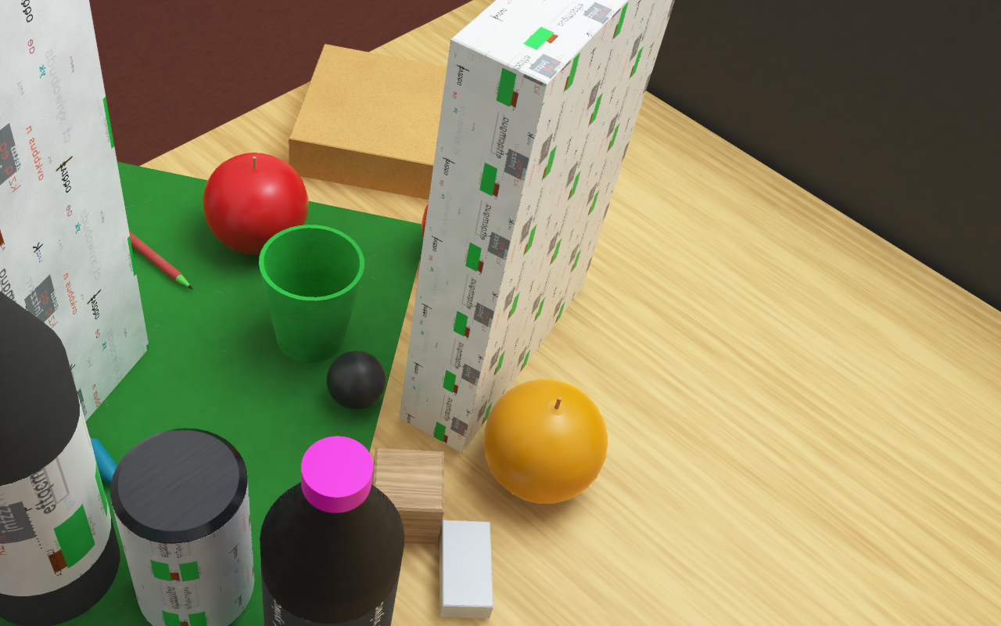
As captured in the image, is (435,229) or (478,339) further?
(478,339)

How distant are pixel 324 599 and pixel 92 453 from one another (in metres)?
0.159

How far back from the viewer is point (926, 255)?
88.8cm

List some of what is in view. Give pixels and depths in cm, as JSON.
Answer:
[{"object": "box", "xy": [369, 122], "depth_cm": 83.3}]

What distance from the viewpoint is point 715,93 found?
94.8 centimetres

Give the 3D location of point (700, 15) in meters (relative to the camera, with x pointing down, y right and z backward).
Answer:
(-0.270, 0.181, -0.914)

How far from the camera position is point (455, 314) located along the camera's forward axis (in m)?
0.592

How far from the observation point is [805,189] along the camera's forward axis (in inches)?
36.88

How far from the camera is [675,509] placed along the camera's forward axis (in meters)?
0.681

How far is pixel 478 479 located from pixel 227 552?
0.656ft

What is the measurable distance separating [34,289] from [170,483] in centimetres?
13.8

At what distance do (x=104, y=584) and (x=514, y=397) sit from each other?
264 mm

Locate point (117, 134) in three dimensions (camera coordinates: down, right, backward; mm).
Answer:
(-349, -749, -1973)

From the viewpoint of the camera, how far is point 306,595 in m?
0.450

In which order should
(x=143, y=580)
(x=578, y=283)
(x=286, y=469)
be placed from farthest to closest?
(x=578, y=283)
(x=286, y=469)
(x=143, y=580)

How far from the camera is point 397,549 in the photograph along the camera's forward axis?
18.44 inches

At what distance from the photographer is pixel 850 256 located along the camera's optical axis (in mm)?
876

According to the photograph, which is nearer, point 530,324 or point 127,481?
point 127,481
